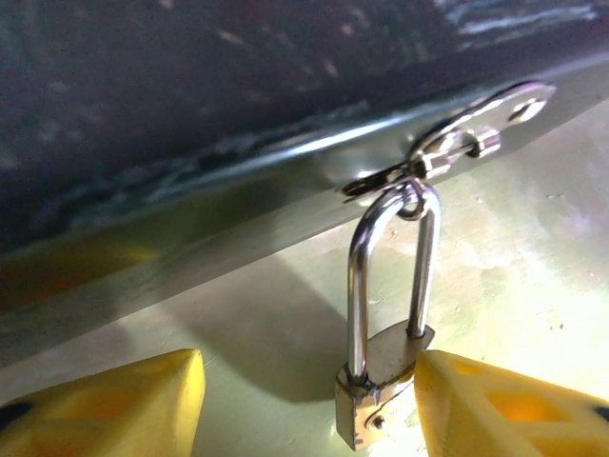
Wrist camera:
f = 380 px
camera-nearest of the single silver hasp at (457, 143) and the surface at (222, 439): the single silver hasp at (457, 143)
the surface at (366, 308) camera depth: 7.6 cm
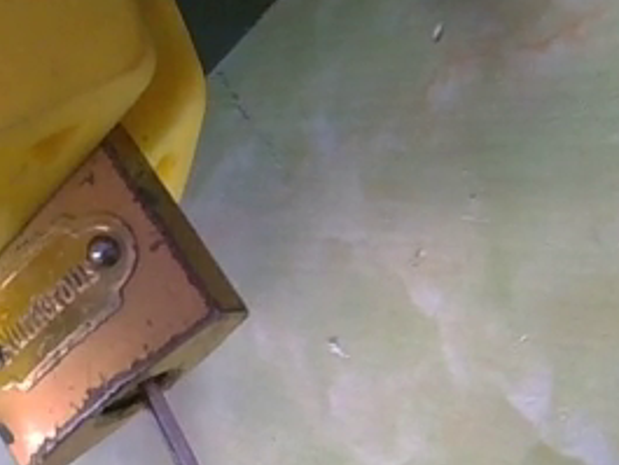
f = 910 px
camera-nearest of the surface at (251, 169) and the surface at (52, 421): the surface at (52, 421)
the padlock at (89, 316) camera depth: 8.9 cm
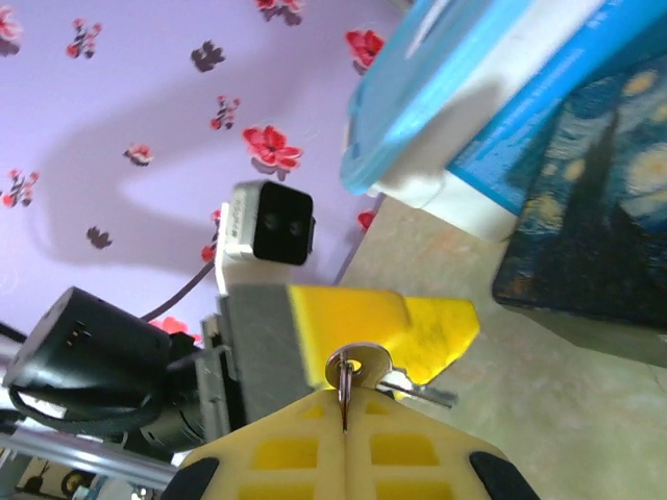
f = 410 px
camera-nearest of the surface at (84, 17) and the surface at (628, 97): the surface at (628, 97)
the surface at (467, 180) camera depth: 36.7 cm
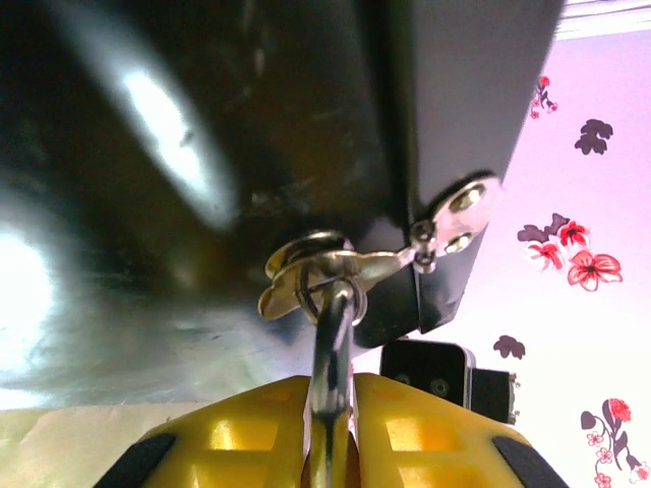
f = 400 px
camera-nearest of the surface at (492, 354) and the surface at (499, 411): the surface at (499, 411)
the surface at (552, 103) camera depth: 61.2 cm
